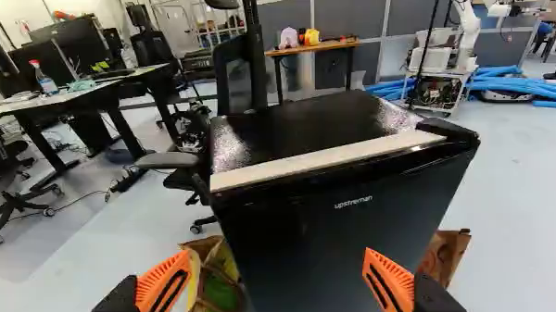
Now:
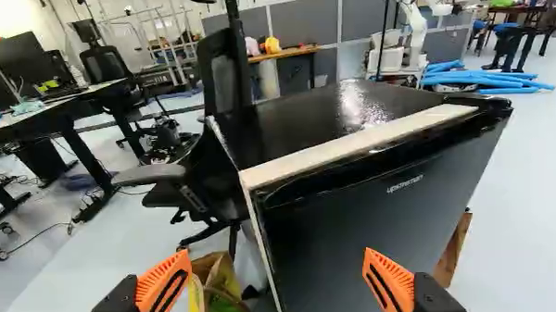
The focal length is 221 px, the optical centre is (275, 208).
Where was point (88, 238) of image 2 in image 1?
[121, 207]
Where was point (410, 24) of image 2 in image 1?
[462, 23]
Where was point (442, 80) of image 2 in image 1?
[493, 86]
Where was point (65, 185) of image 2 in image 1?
[108, 157]
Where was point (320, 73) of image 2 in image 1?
[358, 69]
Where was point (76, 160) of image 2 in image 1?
[119, 136]
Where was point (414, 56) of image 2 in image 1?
[462, 58]
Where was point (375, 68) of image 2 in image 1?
[417, 68]
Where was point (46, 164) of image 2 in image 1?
[94, 136]
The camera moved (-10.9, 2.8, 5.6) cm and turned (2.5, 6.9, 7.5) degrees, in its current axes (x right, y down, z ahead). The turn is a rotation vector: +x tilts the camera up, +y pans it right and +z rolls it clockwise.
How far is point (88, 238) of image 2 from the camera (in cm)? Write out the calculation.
In image 1: (121, 207)
Lens distortion: small
With the camera's turn undone = (121, 207) rotated by (-2.5, -6.9, -7.5) degrees = (79, 241)
Disparity in x = 79 - 88 = -9 px, too small to triangulate
Depth ≈ 149.4 cm
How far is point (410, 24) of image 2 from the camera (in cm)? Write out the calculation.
In image 1: (462, 23)
Lens distortion: too large to triangulate
Depth ≈ 206.2 cm
